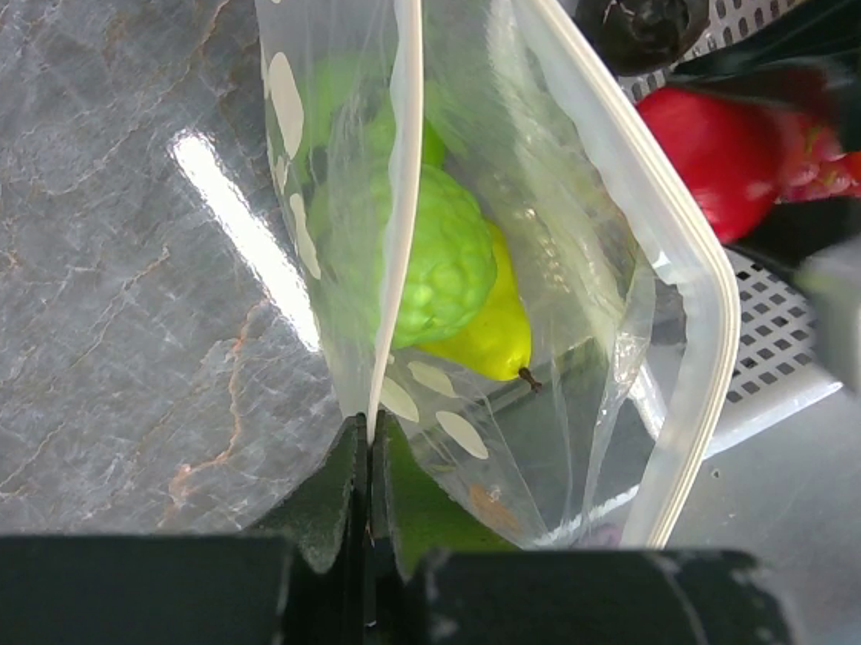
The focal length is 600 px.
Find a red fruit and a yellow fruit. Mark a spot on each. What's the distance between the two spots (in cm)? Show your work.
Red fruit: pixel (723, 145), depth ≈ 25.5 cm
Yellow fruit: pixel (494, 344), depth ≈ 26.6 cm
Offset in the image plane ≈ 12.9 cm
Depth offset = 26.6 - 25.5 = 1.1 cm
Distance = sqrt(offset in the image plane^2 + depth offset^2) = sqrt(12.9^2 + 1.1^2) = 12.9 cm
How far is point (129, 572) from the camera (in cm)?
3.3
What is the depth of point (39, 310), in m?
0.338
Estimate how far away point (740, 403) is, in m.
0.320
